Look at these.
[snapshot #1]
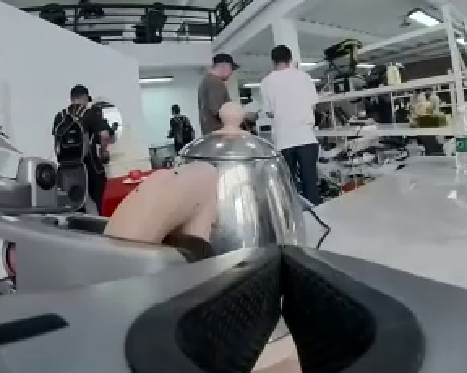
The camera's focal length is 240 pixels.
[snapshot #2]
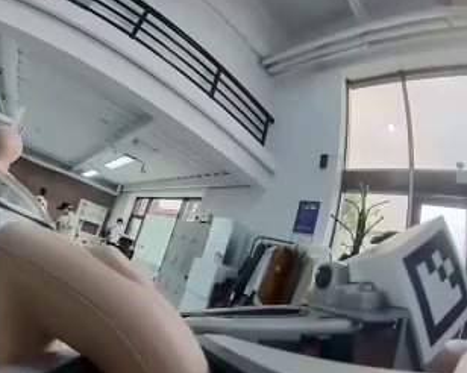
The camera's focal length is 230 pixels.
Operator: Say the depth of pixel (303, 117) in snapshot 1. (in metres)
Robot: 1.86 m.
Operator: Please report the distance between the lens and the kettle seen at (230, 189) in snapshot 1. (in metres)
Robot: 0.19 m.
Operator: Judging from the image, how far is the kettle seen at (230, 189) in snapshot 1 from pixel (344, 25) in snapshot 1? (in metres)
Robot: 4.78 m.
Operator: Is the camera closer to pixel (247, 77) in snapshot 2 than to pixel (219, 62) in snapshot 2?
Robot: No.
